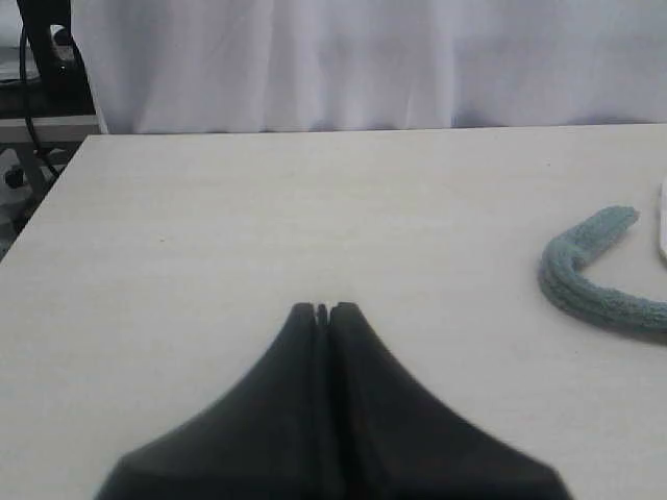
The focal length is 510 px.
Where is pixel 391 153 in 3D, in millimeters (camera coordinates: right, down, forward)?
(73, -90, 627)

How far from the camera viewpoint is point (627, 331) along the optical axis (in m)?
0.380

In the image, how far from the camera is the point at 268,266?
0.442 meters

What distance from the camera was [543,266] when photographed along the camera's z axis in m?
0.433

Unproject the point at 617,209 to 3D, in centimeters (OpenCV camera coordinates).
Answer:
(27.5, -1.6, 49.8)

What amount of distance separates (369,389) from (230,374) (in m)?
0.286

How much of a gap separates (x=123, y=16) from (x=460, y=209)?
1.427 feet

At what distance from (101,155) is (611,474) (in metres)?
0.584

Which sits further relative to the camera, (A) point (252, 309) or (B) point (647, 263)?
(B) point (647, 263)

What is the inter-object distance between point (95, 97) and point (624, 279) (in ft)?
2.004

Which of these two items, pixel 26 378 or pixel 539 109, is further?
pixel 539 109

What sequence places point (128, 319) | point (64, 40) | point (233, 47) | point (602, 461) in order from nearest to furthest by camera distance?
point (602, 461) < point (128, 319) < point (233, 47) < point (64, 40)

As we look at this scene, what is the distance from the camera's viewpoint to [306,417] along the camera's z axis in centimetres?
6.9

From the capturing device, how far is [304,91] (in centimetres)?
65.2

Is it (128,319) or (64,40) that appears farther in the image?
(64,40)

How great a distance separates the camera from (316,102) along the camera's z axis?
0.661 metres

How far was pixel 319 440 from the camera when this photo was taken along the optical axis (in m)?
0.065

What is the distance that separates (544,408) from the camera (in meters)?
0.324

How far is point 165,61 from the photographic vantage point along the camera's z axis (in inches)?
24.43

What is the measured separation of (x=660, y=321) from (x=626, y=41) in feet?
1.419

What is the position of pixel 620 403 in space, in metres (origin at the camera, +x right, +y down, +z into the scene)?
(0.183, 0.112, 0.328)

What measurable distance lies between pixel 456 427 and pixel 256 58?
61.2 cm

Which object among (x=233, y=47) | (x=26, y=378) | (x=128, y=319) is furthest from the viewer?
(x=233, y=47)
